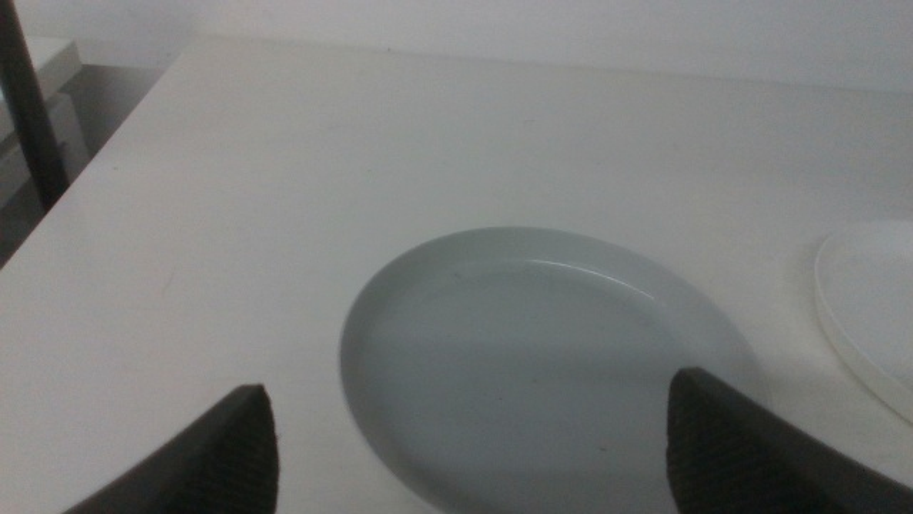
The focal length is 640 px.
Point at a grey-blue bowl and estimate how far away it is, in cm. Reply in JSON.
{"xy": [549, 364], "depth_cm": 29.7}
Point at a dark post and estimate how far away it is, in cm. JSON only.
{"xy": [32, 107], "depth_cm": 37.5}
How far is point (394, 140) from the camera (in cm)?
46.2
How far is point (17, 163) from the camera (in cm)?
47.9
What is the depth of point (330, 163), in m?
0.429
